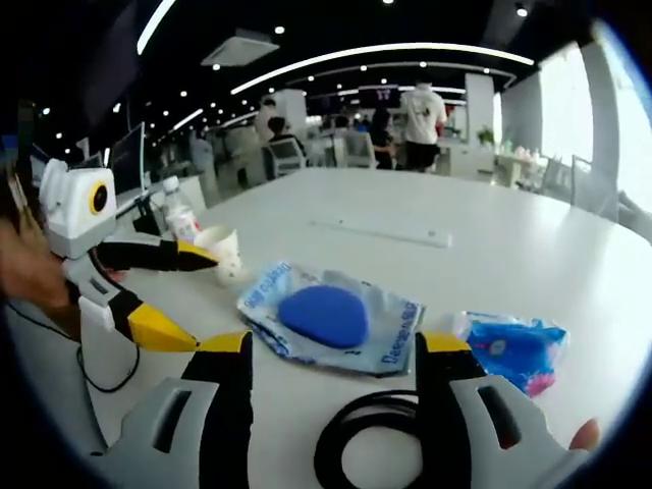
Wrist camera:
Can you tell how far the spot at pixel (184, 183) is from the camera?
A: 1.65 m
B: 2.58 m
A
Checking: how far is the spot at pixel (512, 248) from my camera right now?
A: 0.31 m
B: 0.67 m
A
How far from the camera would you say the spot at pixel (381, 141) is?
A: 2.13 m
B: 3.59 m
A
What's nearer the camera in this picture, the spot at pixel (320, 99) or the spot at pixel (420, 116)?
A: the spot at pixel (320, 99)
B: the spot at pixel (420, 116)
B
